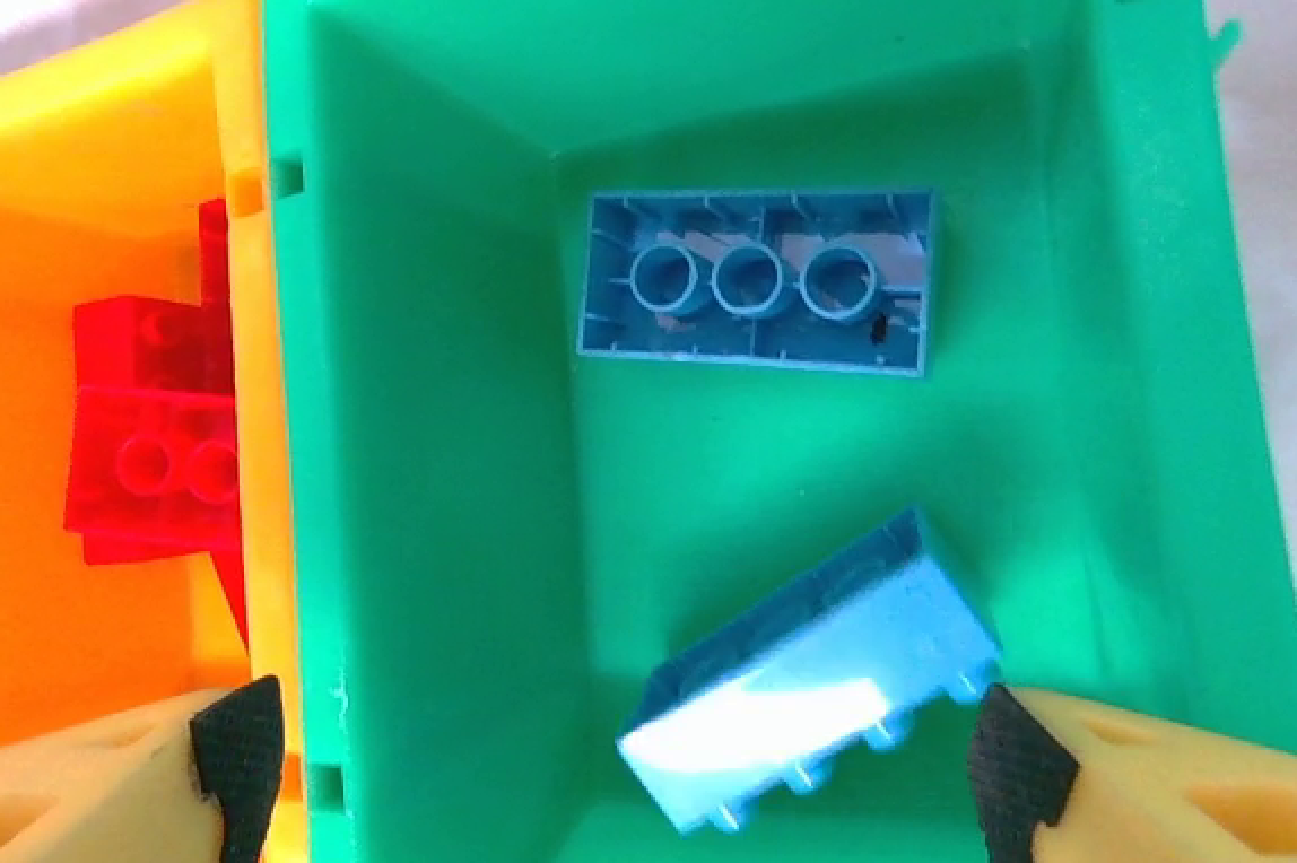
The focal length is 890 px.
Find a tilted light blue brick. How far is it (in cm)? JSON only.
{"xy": [821, 683], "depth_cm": 14.3}
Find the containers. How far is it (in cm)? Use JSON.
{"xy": [437, 412], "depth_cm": 15.2}
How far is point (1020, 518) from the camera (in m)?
0.161
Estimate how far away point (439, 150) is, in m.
0.157
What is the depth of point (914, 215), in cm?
15.3
